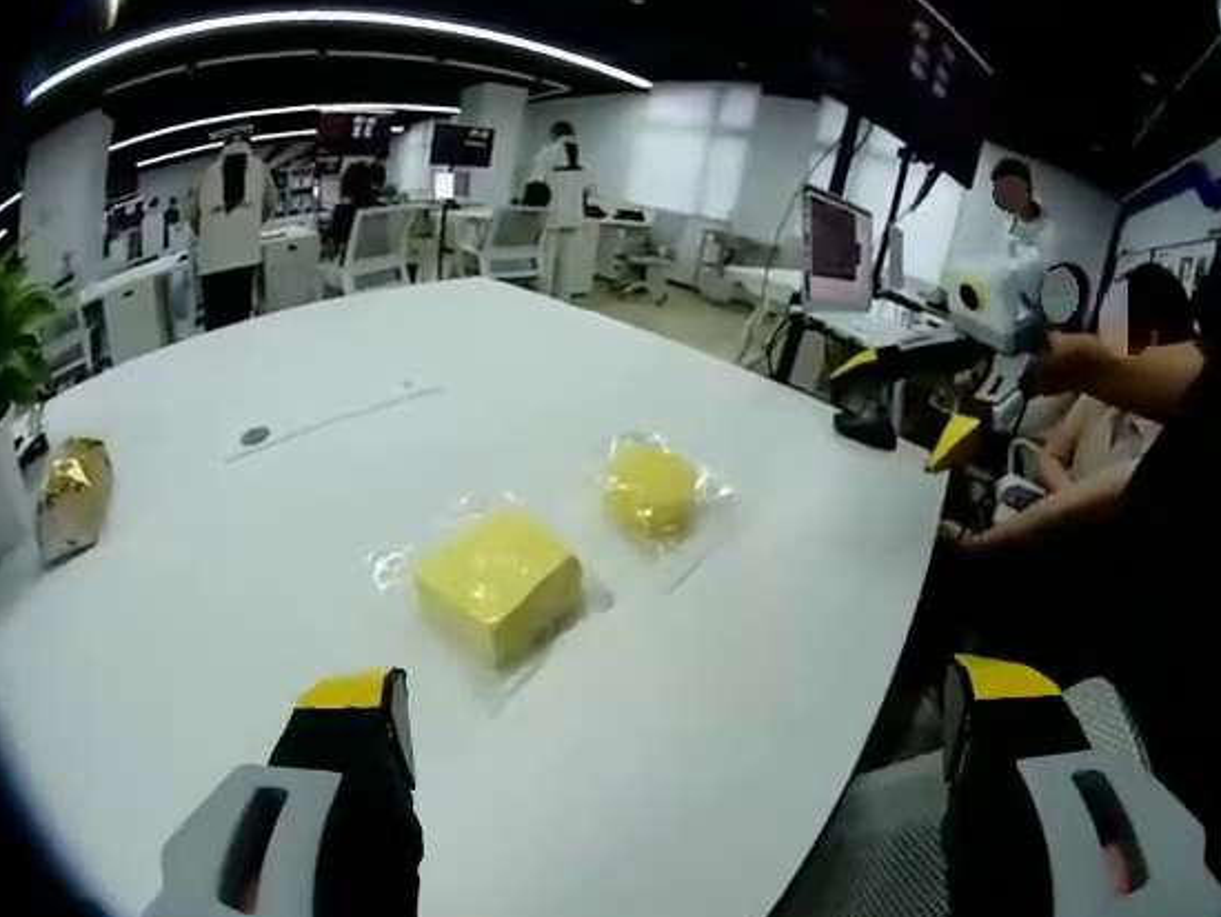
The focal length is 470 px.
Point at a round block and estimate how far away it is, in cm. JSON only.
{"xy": [651, 487], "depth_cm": 38.2}
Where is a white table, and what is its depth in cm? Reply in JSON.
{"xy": [296, 545], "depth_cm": 27.7}
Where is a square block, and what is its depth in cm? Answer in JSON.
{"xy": [493, 580], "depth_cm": 25.9}
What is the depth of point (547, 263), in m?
3.276
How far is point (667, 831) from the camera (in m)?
0.182
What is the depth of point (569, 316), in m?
0.918
